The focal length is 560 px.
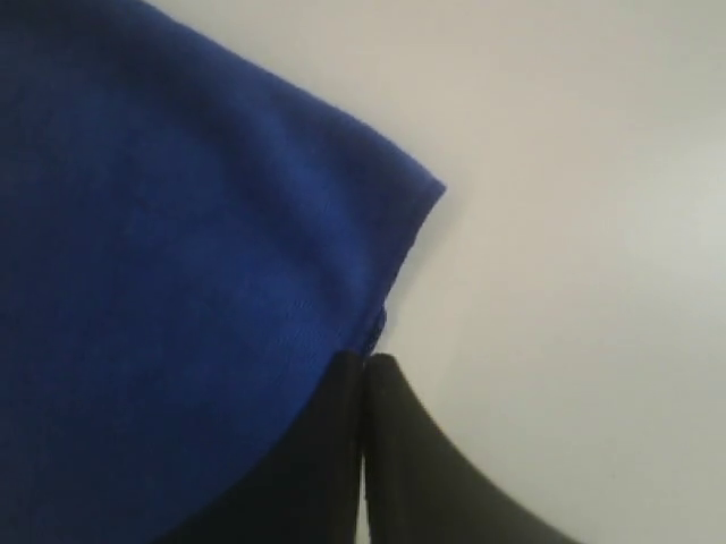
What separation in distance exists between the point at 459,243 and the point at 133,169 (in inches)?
4.22

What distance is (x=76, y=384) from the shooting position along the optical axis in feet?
0.522

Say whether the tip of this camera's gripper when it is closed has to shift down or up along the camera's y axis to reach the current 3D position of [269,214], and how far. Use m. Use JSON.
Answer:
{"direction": "up", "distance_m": 0.042}

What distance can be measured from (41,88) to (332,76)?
0.093 m

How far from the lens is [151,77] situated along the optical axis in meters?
0.181

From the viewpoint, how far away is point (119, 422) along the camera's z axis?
0.517ft

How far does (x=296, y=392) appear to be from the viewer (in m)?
0.163

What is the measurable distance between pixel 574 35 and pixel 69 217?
183 millimetres

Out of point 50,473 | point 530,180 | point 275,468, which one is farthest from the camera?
point 530,180

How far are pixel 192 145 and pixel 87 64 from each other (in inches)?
1.71

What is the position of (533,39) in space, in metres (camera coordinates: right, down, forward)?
(0.062, -0.076, 0.205)

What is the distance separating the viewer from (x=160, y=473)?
0.155m

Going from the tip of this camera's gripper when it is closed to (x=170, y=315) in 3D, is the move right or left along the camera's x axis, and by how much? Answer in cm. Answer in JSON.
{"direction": "left", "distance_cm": 5.6}

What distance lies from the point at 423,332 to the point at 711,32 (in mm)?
160

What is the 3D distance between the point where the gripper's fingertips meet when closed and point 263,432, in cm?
5.2

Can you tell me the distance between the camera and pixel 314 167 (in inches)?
6.99

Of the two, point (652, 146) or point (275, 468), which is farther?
point (652, 146)

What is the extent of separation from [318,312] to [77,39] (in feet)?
0.387

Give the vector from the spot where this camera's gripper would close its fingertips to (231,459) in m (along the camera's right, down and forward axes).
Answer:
(-0.036, 0.027, 0.037)

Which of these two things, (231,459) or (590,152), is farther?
(590,152)

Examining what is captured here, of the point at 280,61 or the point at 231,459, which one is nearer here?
the point at 231,459

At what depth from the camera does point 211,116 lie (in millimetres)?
179

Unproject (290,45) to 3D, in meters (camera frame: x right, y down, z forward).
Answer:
(-0.025, -0.070, 0.195)

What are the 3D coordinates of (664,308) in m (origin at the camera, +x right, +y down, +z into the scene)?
(0.101, 0.021, 0.188)

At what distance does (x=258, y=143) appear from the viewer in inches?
6.97

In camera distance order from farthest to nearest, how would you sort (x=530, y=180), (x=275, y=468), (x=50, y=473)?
(x=530, y=180)
(x=50, y=473)
(x=275, y=468)

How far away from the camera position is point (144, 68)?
18.2cm
